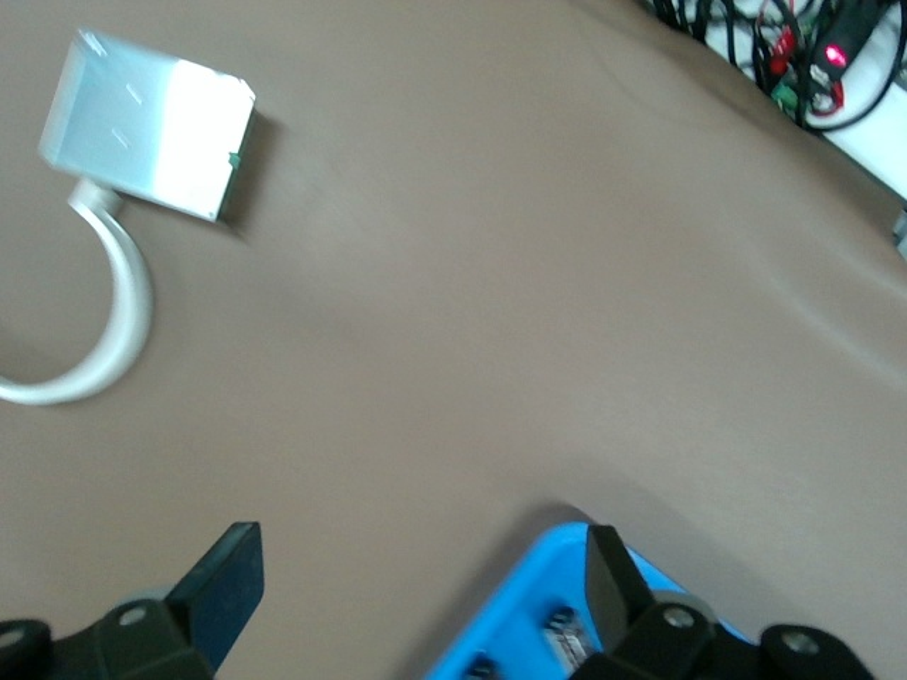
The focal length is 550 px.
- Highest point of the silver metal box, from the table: 1.5 inches.
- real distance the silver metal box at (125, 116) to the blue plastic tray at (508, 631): 19.0 inches.
